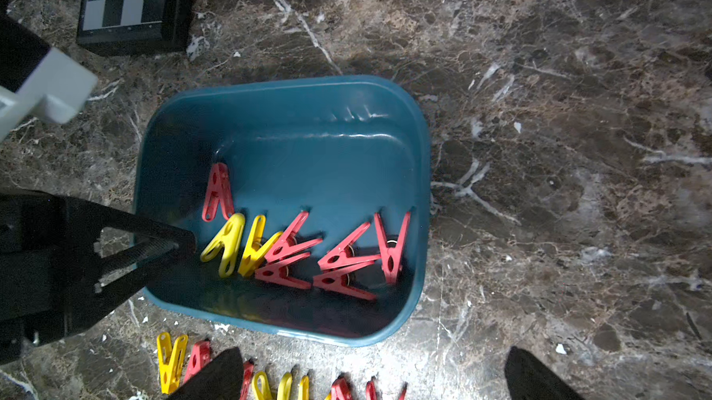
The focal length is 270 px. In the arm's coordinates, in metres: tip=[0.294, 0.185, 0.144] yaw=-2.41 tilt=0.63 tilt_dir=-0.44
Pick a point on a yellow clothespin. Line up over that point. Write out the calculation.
Yellow clothespin: at (224, 248)
Where the gripper would land: (403, 313)
Offset right in the image ≈ -0.182 m
Offset up in the image ≈ 0.031 m
Image right, in the arm's axes = (cos(yaw), sin(yaw)) = (cos(-2.41), sin(-2.41)) = (-0.744, -0.668)
Image up, in the arm's axes = (-sin(yaw), cos(yaw)) = (0.668, -0.744)
Move = offset right · image right + offset up · image up = -0.182 · (-0.744, -0.668) + 0.031 · (0.668, -0.744) = (0.156, 0.099) m
New position = tip + move = (0.294, 0.185) + (0.156, 0.099) = (0.450, 0.284) m
Distance to move = √(0.156² + 0.099²) = 0.185 m
Lined up to begin with (within 0.02 m)? 0.185 ≥ 0.02, so no
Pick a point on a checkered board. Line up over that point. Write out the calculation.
Checkered board: at (124, 1)
Where the gripper would land: (403, 313)
Offset right in the image ≈ -0.319 m
Offset up in the image ≈ 0.288 m
Image right, in the arm's axes = (cos(yaw), sin(yaw)) = (cos(-2.41), sin(-2.41)) = (-0.744, -0.668)
Image up, in the arm's axes = (-sin(yaw), cos(yaw)) = (0.668, -0.744)
Move = offset right · image right + offset up · image up = -0.319 · (-0.744, -0.668) + 0.288 · (0.668, -0.744) = (0.430, -0.001) m
New position = tip + move = (0.294, 0.185) + (0.430, -0.001) = (0.724, 0.184) m
Distance to move = √(0.430² + (-0.001)²) = 0.430 m
Lined up to begin with (within 0.02 m)? 0.430 ≥ 0.02, so no
